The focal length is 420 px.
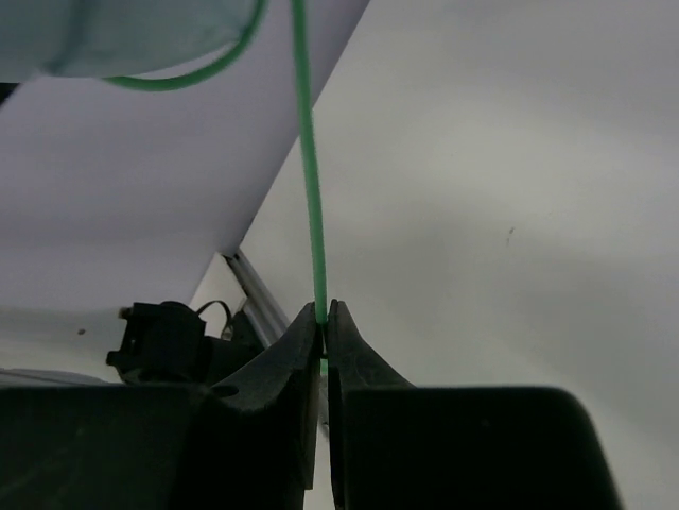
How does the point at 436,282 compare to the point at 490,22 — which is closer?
the point at 436,282

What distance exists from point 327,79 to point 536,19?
403mm

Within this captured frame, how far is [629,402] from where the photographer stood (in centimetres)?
20.1

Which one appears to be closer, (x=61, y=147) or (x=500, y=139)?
(x=500, y=139)

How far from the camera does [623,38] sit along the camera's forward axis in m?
0.272

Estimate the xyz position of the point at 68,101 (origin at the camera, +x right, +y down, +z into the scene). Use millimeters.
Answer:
(-365, -209, 554)

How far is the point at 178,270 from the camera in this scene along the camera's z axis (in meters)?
0.706

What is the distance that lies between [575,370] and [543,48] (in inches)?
9.66

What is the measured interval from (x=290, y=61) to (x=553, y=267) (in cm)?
54.7

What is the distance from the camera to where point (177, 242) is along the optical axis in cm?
68.7

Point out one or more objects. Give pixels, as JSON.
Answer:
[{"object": "green cable", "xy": [311, 191]}]

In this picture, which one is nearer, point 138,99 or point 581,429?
point 581,429

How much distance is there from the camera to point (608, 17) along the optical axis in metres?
0.286

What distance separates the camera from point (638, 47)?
26.2 centimetres

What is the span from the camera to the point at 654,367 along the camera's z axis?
19.8cm

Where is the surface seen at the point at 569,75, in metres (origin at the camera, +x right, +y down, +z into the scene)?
(0.162, -0.129, 0.295)

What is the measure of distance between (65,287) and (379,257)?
52.8cm

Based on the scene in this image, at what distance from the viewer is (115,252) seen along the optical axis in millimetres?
653
